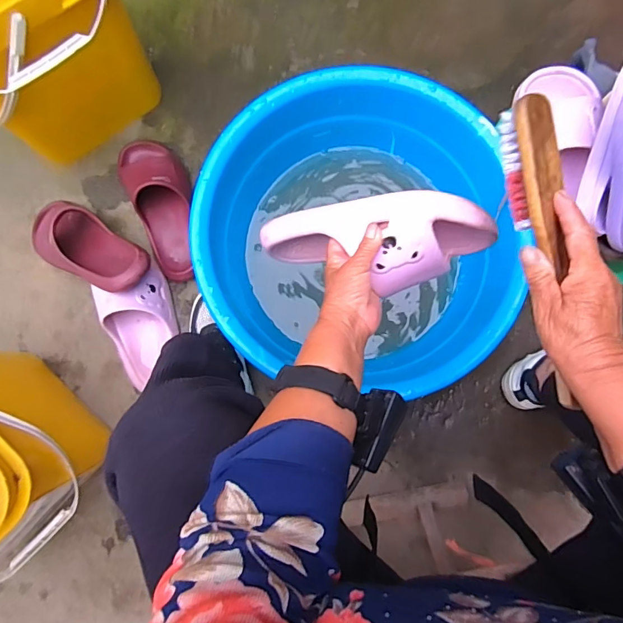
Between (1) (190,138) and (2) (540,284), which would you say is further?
(1) (190,138)

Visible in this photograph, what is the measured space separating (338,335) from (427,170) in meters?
0.469

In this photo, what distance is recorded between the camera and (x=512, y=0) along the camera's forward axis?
802 mm

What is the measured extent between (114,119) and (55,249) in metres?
0.243

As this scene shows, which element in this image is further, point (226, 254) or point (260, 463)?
point (226, 254)

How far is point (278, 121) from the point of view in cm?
62.8

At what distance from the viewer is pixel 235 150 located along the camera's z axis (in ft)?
1.976

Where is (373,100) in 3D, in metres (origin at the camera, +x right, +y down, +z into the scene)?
(0.090, -0.308, 0.637)

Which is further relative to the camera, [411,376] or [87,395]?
[87,395]

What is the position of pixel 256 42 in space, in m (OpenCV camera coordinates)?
(-0.100, -0.492, 0.801)

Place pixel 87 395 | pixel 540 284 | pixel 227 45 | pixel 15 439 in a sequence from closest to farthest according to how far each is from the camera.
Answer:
pixel 540 284 → pixel 15 439 → pixel 87 395 → pixel 227 45

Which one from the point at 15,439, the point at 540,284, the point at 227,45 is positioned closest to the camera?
the point at 540,284

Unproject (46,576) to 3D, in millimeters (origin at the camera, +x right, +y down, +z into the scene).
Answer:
(-405, 406, 670)

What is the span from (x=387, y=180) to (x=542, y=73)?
0.254m

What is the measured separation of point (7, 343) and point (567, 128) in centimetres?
89.4

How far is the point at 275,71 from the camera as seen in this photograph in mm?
798

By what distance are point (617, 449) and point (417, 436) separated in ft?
1.506

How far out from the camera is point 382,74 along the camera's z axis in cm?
61.0

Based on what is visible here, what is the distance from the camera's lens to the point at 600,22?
812mm

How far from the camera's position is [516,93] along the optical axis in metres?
0.616

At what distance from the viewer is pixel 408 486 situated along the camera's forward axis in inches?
28.20

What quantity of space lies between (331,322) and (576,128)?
0.443m

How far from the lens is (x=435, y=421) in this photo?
2.409 feet
